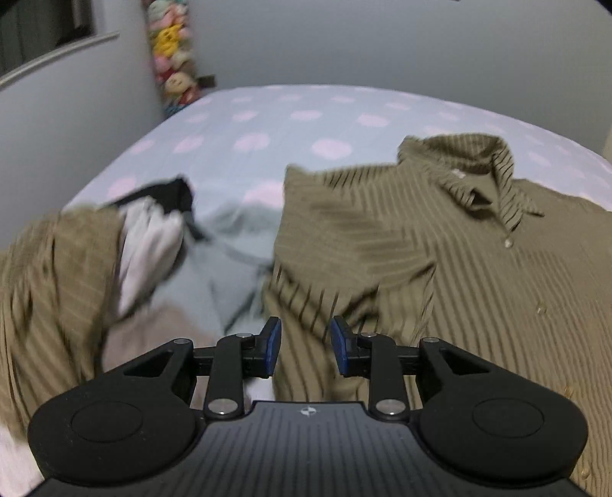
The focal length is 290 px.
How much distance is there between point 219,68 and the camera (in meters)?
1.506

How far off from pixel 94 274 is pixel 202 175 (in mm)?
318

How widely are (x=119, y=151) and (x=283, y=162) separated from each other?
1412 mm

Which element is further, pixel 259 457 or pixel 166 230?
pixel 166 230

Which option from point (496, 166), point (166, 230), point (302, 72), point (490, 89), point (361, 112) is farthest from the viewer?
point (302, 72)

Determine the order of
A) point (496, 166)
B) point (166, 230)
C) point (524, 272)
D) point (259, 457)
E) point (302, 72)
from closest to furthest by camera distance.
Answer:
1. point (259, 457)
2. point (166, 230)
3. point (524, 272)
4. point (496, 166)
5. point (302, 72)

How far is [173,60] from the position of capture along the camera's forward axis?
1.300 m

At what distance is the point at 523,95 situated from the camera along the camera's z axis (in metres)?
1.035

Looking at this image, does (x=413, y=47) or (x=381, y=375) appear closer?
(x=381, y=375)

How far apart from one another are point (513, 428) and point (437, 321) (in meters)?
0.206

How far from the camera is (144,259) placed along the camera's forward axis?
19.3cm

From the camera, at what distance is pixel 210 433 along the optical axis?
48 millimetres

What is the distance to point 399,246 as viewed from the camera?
27.5 cm

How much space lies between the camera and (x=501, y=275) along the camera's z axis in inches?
10.10

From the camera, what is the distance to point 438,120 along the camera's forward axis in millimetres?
637

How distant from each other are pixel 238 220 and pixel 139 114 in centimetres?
168.6

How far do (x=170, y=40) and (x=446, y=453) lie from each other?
1946 mm

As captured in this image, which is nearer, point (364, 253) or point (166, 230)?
point (166, 230)

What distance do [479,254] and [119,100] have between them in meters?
1.790

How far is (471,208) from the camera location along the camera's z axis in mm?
322

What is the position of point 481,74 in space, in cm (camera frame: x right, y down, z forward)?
(93.5, -94.8, 107.6)

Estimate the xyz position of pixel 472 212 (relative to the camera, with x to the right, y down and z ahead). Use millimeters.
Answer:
(217, -50, 323)

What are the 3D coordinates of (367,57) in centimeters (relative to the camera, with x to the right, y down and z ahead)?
(32.1, -105.3, 124.6)
